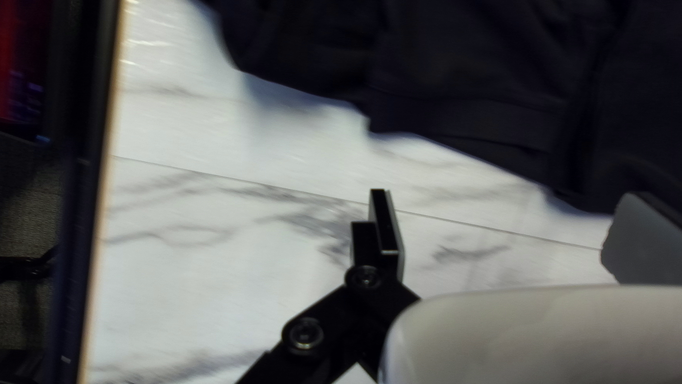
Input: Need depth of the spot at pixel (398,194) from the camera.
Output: 11.9 inches
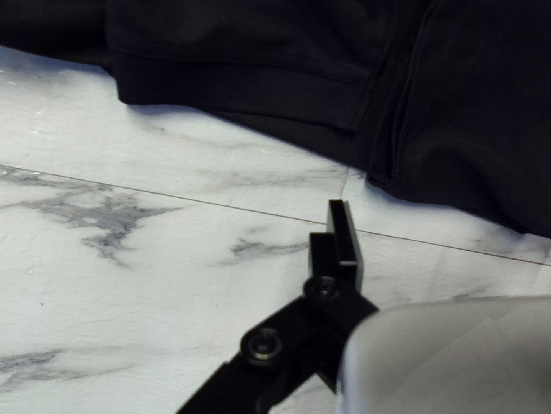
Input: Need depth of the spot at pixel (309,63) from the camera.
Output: 9.9 inches
